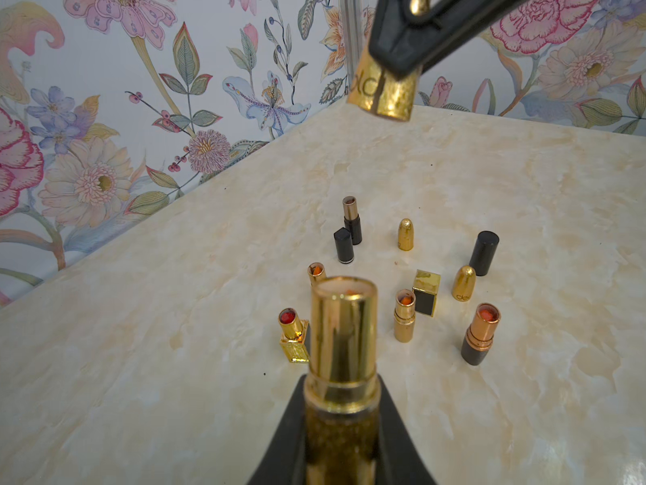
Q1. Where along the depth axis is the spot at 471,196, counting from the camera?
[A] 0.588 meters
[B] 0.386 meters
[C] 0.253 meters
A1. [B]

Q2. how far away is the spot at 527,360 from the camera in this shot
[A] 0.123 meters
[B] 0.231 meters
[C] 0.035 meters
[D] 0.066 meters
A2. [B]

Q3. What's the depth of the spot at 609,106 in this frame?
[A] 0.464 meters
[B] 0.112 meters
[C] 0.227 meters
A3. [A]

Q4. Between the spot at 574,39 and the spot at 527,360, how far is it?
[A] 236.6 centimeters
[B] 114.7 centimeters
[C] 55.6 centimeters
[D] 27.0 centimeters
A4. [C]

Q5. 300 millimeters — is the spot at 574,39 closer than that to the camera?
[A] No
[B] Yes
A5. [A]

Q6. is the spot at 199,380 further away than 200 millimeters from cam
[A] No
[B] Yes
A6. [B]

